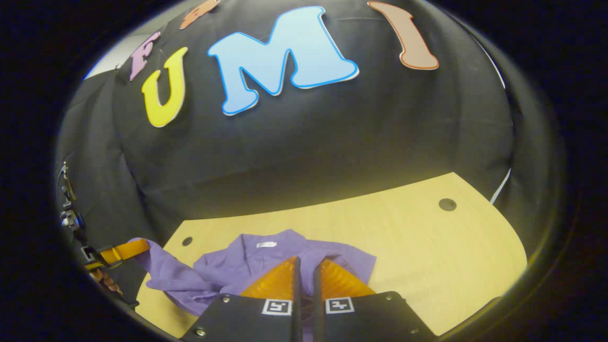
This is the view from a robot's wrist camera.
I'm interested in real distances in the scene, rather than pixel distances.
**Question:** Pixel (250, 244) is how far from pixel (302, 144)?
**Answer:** 0.318 m

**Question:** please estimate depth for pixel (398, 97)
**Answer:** 0.324 m

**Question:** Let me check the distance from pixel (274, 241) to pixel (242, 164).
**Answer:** 0.248 m

